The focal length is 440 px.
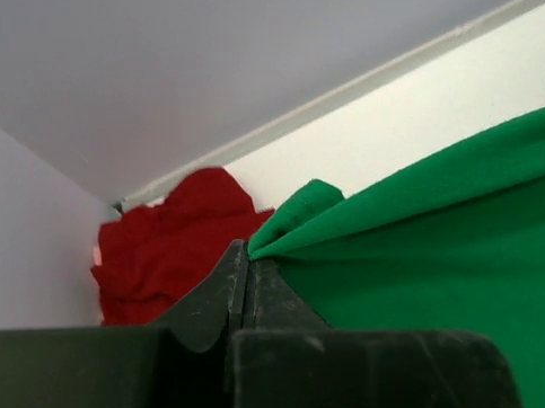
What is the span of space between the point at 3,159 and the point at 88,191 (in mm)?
168

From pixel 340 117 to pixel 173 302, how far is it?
1.171ft

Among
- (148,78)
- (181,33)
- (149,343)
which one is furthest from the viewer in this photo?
(148,78)

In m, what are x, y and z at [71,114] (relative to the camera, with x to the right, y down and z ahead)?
(-0.261, -0.117, 0.570)

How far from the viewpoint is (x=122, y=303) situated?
0.55 m

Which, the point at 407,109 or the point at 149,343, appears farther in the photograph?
the point at 407,109

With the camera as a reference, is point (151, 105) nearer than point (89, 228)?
Yes

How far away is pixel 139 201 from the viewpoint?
2.359ft

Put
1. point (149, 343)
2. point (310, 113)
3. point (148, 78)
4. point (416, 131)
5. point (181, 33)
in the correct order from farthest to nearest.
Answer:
point (310, 113) > point (416, 131) > point (148, 78) > point (181, 33) > point (149, 343)

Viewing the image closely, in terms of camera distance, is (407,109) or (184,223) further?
(407,109)

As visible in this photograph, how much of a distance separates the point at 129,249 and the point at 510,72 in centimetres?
56.8

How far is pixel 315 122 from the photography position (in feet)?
2.21

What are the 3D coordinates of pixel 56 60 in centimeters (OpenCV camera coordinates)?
(-24.9, -16.6, 50.4)

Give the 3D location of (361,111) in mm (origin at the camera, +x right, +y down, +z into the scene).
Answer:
(132, -138, 655)

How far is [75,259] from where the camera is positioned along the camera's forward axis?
1.883 ft

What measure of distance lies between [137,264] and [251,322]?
0.49 metres

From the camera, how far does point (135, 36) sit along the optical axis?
1.681 ft

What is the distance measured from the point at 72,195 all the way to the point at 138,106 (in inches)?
6.54

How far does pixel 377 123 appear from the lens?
635mm

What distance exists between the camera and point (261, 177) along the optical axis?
0.65 metres

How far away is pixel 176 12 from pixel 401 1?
0.992 feet

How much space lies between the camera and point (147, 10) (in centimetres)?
49.1

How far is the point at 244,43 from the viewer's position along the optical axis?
569mm
